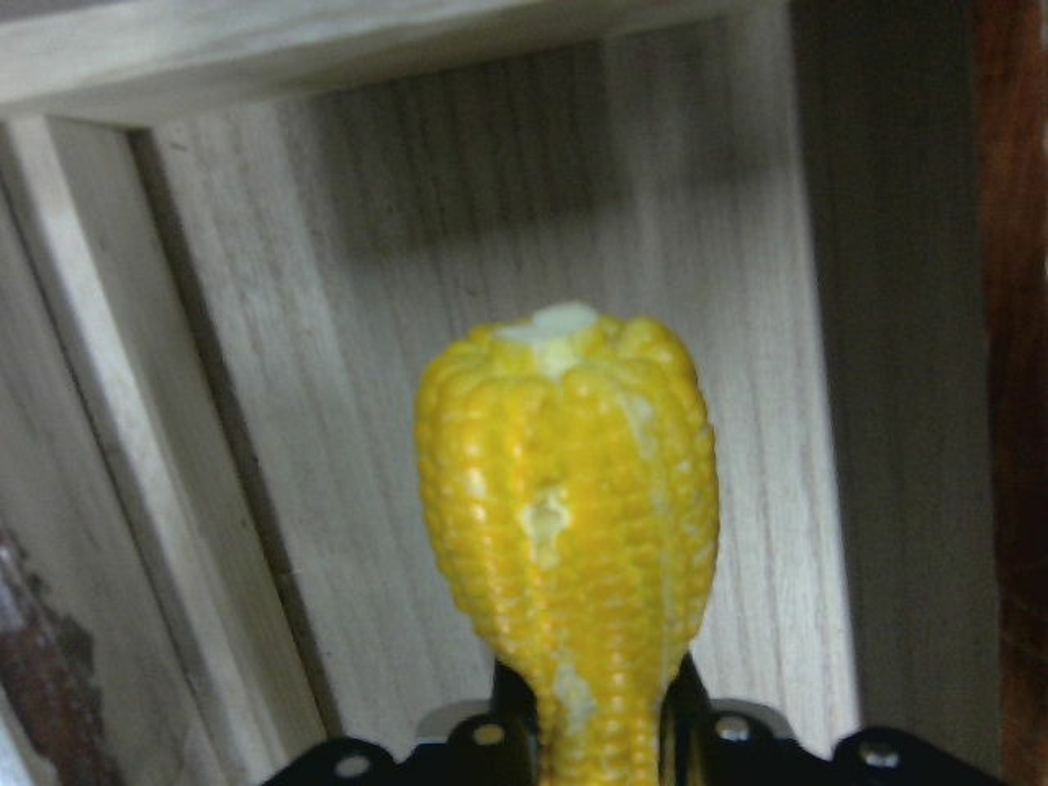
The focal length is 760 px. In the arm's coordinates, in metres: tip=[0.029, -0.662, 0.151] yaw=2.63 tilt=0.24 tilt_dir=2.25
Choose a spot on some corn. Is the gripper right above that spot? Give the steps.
Corn: pixel (565, 438)
Going straight down, the gripper lands at: (551, 601)
Error right in the picture ~ -0.015 m
Error up in the picture ~ 0.061 m
Picture right, in the arm's axes = (cos(yaw), sin(yaw)) = (cos(2.63), sin(2.63)) = (-0.872, 0.490)
Picture up, in the arm's axes = (-sin(yaw), cos(yaw)) = (-0.490, -0.872)
Move = error right * picture right + error up * picture up = -0.015 * (-0.872, 0.490) + 0.061 * (-0.490, -0.872) = (-0.017, -0.061) m
New position = tip + move = (0.029, -0.662) + (-0.017, -0.061) = (0.012, -0.723) m
Distance to move = sqrt((-0.017)**2 + (-0.061)**2) = 0.063 m
Lined up (within 0.02 m)? 0.063 >= 0.02, so no
